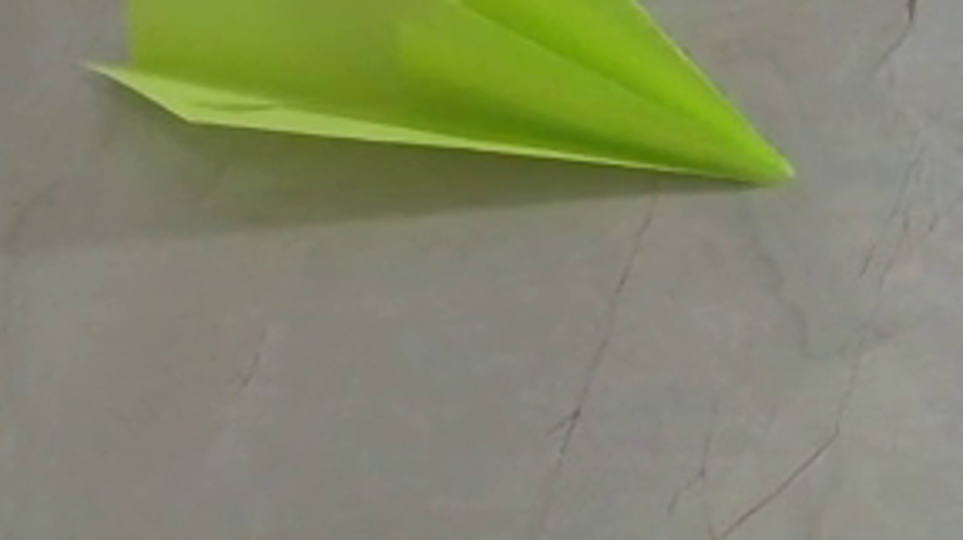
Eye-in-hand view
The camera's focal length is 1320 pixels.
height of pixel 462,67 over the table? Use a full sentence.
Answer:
Relative to the table, the height of pixel 462,67 is 2.0 cm.
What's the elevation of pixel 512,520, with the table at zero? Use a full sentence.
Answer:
Pixel 512,520 is 0.0 cm above the table.
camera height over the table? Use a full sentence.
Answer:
The lens's height over the table is 23.5 cm.
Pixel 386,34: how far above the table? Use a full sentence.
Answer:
Relative to the table, the height of pixel 386,34 is 2.6 cm.
